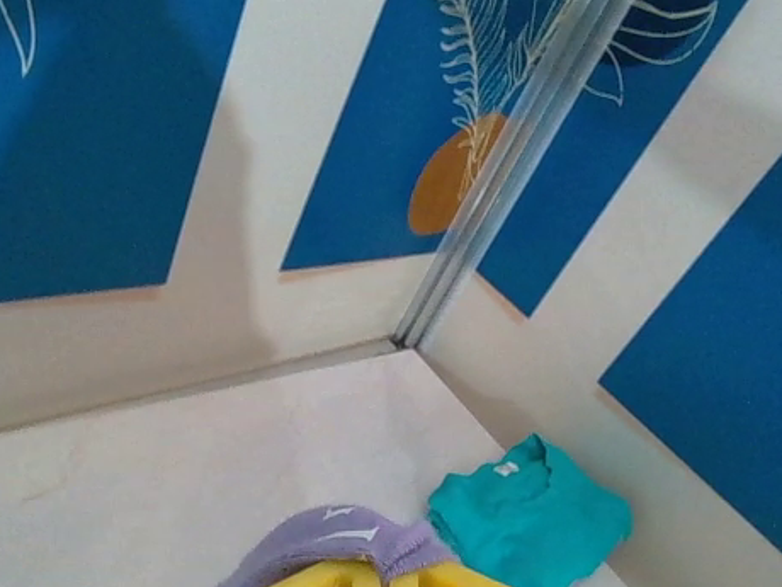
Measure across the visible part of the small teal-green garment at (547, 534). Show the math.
Physical span ~ 15.0 cm
Edge pixels: (473, 475), (593, 570)
Apparent span = sqrt((593 - 473)**2 + (570 - 475)**2) = 153 px
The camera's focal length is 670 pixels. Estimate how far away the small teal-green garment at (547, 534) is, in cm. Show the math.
Distance = focal length * physical span / apparent span = 670 * 15.0 / 153 = 65.7 cm
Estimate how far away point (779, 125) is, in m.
0.60
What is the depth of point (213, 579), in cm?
53.0
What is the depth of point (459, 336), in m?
0.89
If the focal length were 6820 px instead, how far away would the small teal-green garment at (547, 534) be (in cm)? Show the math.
Distance = focal length * physical span / apparent span = 6820 * 15.0 / 153 = 668.6 cm
